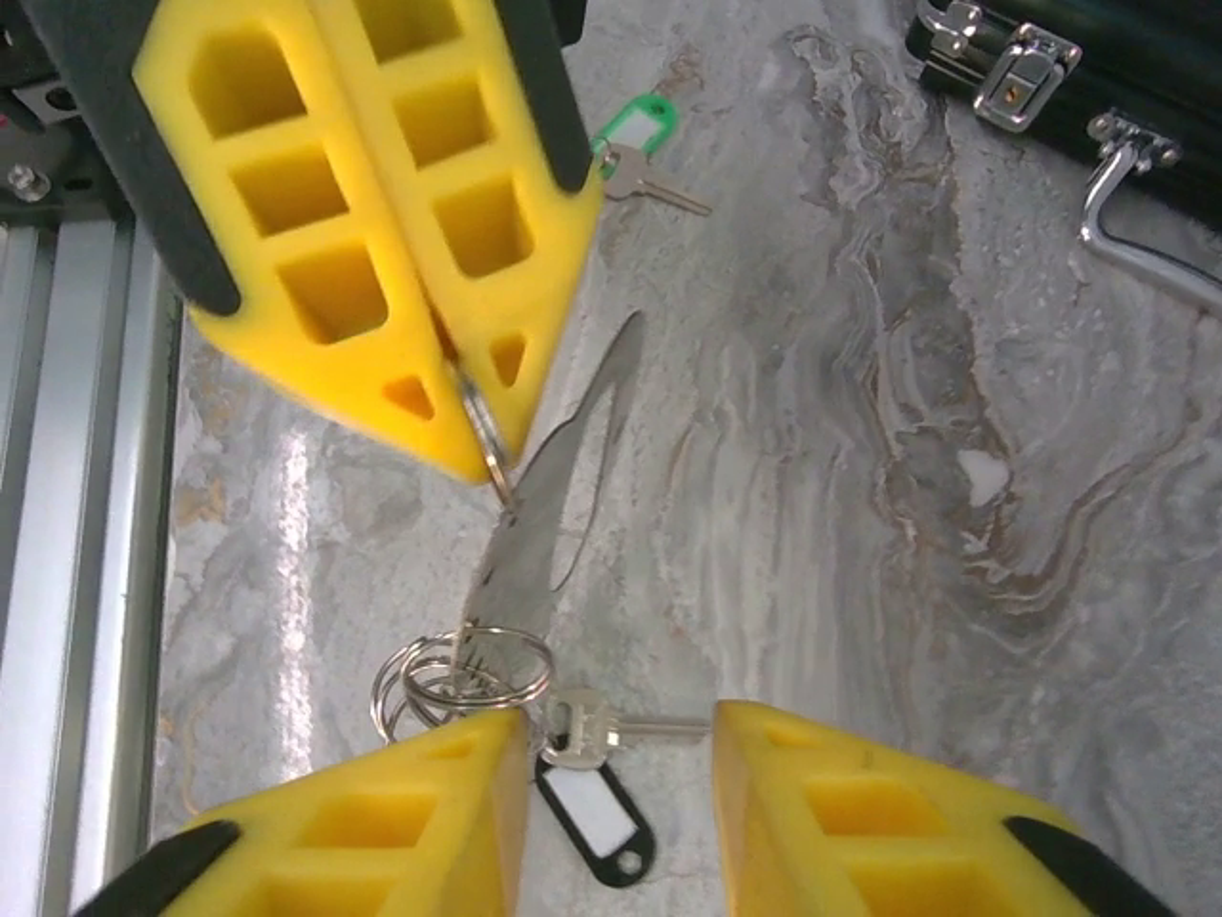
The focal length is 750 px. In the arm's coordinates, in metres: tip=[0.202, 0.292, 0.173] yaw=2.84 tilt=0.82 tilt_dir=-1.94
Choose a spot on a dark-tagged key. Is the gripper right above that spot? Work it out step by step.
Dark-tagged key: pixel (598, 826)
Where the gripper would land: (587, 750)
Error right in the image: about 0.003 m
Error up in the image: about -0.022 m
Image right, in the arm's axes = (cos(yaw), sin(yaw)) = (cos(2.84), sin(2.84)) = (-0.955, 0.297)
Image up, in the arm's axes = (-sin(yaw), cos(yaw)) = (-0.297, -0.955)
Move = error right * image right + error up * image up = 0.003 * (-0.955, 0.297) + (-0.022) * (-0.297, -0.955) = (0.004, 0.022) m
New position = tip + move = (0.202, 0.292) + (0.004, 0.022) = (0.206, 0.314) m
Distance to move = sqrt(0.004^2 + 0.022^2) = 0.022 m
Lined up (within 0.02 m)? 0.022 >= 0.02, so no
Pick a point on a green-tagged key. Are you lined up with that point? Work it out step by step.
Green-tagged key: pixel (640, 138)
Where the gripper would land: (587, 750)
Error right in the image: about 0.023 m
Error up in the image: about 0.244 m
Image right, in the arm's axes = (cos(yaw), sin(yaw)) = (cos(2.84), sin(2.84)) = (-0.955, 0.297)
Image up, in the arm's axes = (-sin(yaw), cos(yaw)) = (-0.297, -0.955)
Move = error right * image right + error up * image up = 0.023 * (-0.955, 0.297) + 0.244 * (-0.297, -0.955) = (-0.094, -0.226) m
New position = tip + move = (0.202, 0.292) + (-0.094, -0.226) = (0.108, 0.066) m
Distance to move = sqrt((-0.094)^2 + (-0.226)^2) = 0.245 m
Lined up (within 0.02 m)? 0.245 >= 0.02, so no
